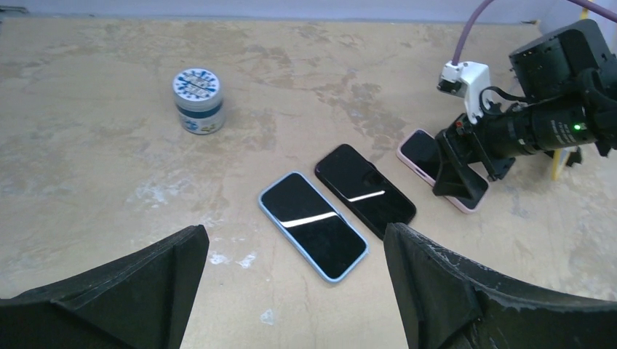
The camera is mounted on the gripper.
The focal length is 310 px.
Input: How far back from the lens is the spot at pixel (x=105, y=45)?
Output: 500 millimetres.
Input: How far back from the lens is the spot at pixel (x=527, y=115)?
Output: 345 millimetres.
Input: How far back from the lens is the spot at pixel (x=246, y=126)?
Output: 475 millimetres.
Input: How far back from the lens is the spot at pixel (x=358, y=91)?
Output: 552 millimetres.
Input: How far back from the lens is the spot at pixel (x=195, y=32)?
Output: 550 millimetres.
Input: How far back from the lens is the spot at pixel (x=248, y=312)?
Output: 356 millimetres.
